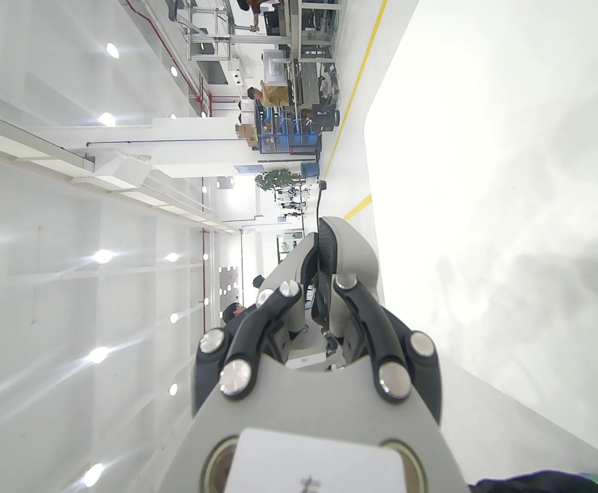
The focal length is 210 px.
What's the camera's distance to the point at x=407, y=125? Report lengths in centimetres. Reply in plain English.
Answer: That's 40 cm.
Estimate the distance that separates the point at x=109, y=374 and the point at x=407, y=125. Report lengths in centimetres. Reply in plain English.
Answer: It's about 615 cm.
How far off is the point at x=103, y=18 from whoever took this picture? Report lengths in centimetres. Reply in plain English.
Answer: Around 428 cm.
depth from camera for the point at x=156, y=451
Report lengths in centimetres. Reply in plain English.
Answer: Looks like 452 cm.
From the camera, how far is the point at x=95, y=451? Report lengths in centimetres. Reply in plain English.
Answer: Depth: 350 cm.
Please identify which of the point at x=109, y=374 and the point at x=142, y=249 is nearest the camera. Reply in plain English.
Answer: It's the point at x=109, y=374.
